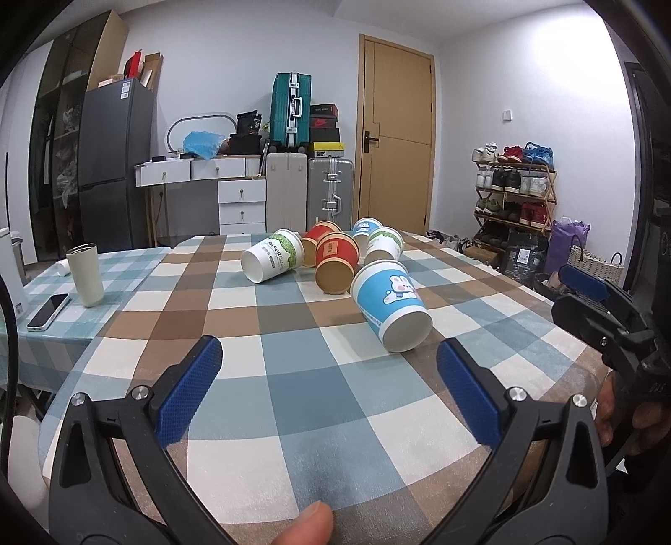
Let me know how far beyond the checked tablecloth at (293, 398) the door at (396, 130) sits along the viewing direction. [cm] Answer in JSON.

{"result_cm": 281}

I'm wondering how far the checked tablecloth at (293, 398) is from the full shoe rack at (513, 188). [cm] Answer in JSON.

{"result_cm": 251}

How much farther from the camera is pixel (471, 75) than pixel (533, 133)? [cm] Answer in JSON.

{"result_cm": 59}

